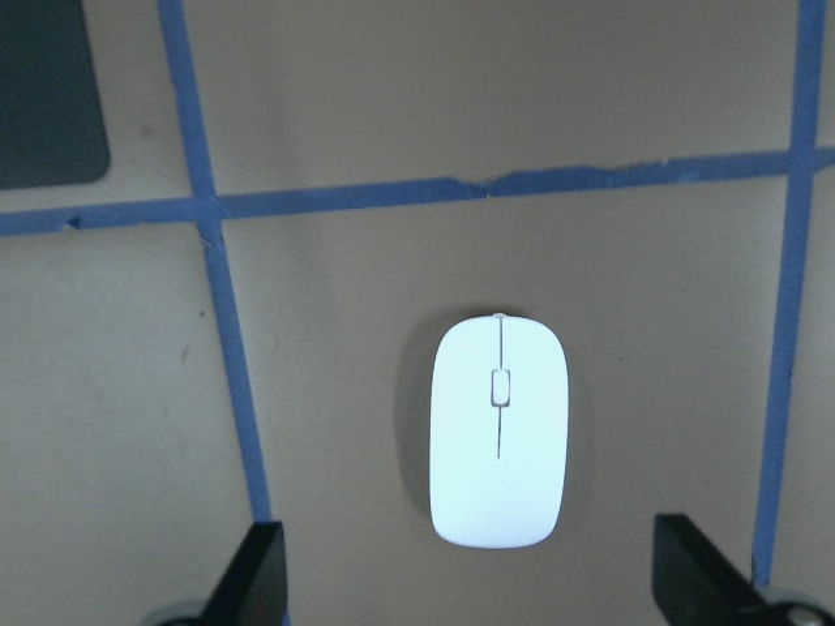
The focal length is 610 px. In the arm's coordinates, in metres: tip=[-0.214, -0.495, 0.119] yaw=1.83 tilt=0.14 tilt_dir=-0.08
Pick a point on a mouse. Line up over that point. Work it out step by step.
Mouse: at (499, 432)
Where the gripper would land: (459, 397)
Error right in the picture ≈ 0.017 m
Error up in the picture ≈ -0.016 m
Picture right, in the arm's axes = (cos(yaw), sin(yaw)) = (cos(1.83), sin(1.83)) = (-0.256, 0.967)
Picture up, in the arm's axes = (-sin(yaw), cos(yaw)) = (-0.967, -0.256)
Move = error right × picture right + error up × picture up = 0.017 × (-0.256, 0.967) + (-0.016) × (-0.967, -0.256) = (0.011, 0.021) m
New position = tip + move = (-0.214, -0.495) + (0.011, 0.021) = (-0.203, -0.474) m
Length of the move = √(0.011² + 0.021²) = 0.024 m
Lined up before the move (within 0.02 m)? 0.024 ≥ 0.02, so no
